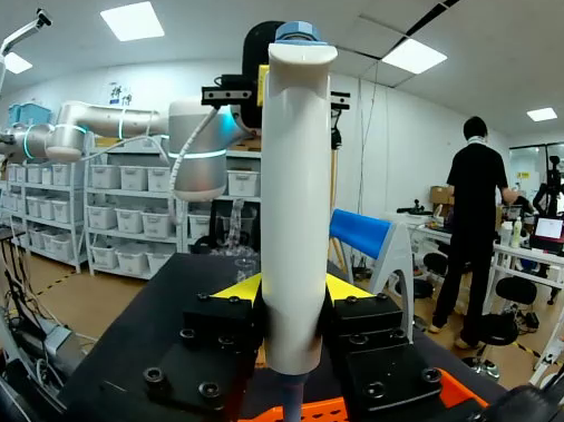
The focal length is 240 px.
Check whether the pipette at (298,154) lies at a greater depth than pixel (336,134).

no

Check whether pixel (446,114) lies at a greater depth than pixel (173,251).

yes

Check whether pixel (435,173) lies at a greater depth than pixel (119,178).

yes

